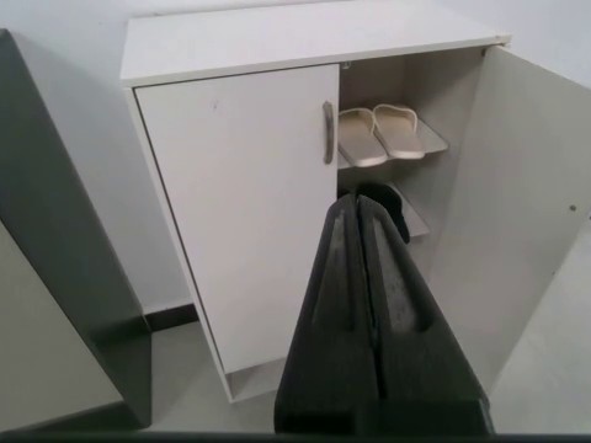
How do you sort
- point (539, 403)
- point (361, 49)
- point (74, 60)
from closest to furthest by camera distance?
1. point (361, 49)
2. point (74, 60)
3. point (539, 403)

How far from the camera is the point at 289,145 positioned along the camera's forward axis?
0.56 m

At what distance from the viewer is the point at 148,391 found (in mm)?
932

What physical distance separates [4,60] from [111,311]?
46.3 cm

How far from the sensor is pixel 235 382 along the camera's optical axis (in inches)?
37.42

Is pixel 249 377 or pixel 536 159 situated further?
pixel 249 377

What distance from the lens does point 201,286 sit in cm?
67.5

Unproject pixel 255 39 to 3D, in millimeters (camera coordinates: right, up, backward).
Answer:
(-52, 242, -542)

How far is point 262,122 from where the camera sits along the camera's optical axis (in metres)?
0.53

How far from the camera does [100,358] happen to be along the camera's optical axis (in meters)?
0.72

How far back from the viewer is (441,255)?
2.607 ft

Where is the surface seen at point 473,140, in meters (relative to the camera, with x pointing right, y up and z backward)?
(0.293, 0.133, -0.642)

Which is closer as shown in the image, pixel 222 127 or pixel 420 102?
pixel 222 127

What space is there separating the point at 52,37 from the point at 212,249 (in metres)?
0.40

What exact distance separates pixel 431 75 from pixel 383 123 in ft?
0.41

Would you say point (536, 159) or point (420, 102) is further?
point (420, 102)

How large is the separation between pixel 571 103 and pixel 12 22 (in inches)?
30.47

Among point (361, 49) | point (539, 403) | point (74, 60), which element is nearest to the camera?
point (361, 49)

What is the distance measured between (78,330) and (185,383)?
37.8cm

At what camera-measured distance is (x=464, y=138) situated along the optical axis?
661mm

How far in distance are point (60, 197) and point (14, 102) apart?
0.16m

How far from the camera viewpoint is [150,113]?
1.588ft

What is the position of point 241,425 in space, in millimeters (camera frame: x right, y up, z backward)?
(-115, -443, -876)
